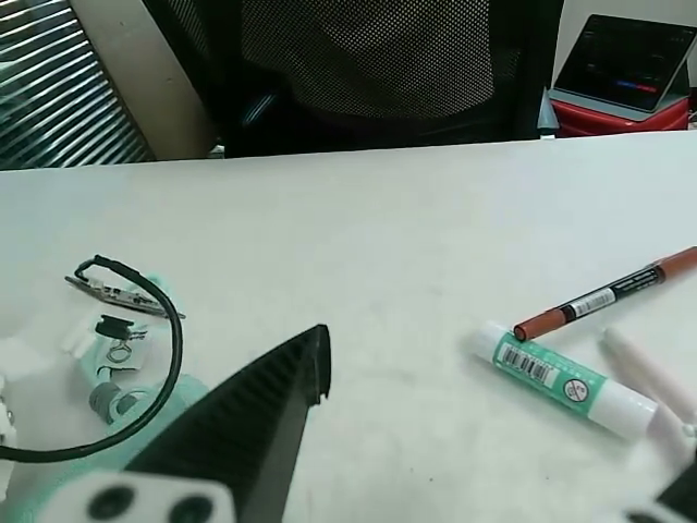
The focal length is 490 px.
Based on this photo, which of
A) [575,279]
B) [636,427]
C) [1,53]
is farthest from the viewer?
[1,53]

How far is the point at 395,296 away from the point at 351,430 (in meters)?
0.087

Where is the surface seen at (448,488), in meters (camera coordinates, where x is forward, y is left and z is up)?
(0.210, -0.038, -0.096)

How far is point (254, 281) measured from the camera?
0.309 m

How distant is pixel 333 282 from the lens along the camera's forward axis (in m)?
0.302

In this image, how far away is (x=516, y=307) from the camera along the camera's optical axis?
0.276m

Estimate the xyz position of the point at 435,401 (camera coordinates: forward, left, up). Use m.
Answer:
(0.239, -0.038, -0.068)

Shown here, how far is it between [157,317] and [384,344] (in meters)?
0.141

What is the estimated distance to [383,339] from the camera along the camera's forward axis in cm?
26.8

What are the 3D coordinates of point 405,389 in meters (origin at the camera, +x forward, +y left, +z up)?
(0.245, -0.024, -0.064)

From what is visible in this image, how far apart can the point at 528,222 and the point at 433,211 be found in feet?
0.207

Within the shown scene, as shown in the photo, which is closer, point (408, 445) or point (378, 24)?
point (408, 445)

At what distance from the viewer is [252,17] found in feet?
1.620

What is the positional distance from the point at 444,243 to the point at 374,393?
0.388 feet

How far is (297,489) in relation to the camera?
214 millimetres

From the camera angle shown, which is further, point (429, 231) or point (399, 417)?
point (429, 231)

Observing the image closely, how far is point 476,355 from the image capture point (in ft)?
0.839

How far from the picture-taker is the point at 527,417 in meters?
0.230

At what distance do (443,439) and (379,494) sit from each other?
0.038 m

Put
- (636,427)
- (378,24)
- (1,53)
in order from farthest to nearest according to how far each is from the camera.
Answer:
1. (1,53)
2. (378,24)
3. (636,427)

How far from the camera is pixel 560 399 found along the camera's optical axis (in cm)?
22.6

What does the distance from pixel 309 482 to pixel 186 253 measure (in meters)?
0.183
